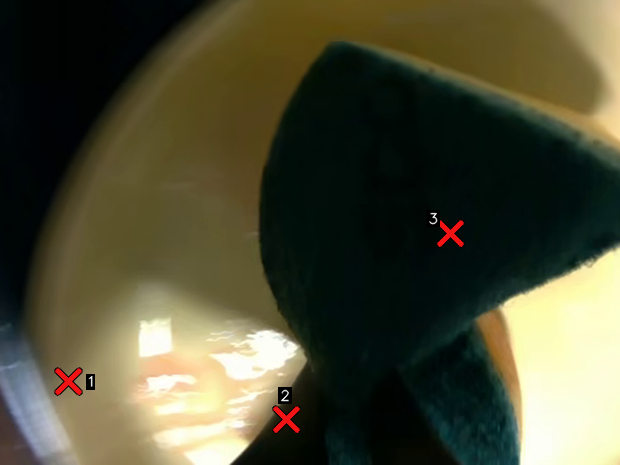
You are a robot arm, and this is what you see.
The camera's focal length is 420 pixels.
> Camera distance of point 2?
~66 mm
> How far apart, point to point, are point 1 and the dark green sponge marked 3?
~94 mm
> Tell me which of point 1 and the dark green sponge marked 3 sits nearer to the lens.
The dark green sponge marked 3
